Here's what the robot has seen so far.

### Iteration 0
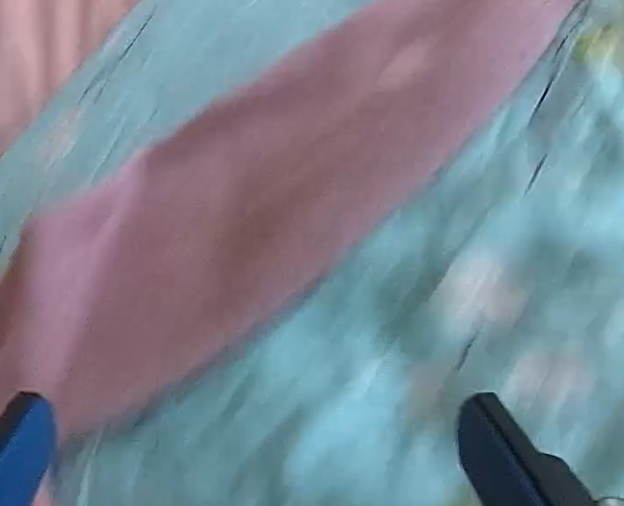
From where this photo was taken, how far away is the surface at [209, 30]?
About 339 mm.
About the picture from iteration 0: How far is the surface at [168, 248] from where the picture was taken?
About 262 mm.

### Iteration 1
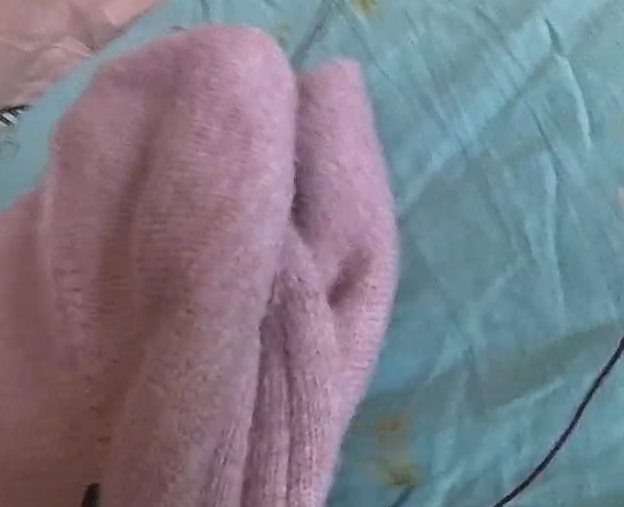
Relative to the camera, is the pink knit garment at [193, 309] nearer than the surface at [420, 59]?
Yep.
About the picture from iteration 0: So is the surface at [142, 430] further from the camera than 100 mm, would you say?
Yep.
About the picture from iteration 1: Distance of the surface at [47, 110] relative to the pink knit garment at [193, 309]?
About 288 mm.
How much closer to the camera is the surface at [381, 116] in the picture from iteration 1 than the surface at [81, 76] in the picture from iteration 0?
246 mm.
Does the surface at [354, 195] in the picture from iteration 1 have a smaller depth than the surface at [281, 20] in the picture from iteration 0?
Yep.
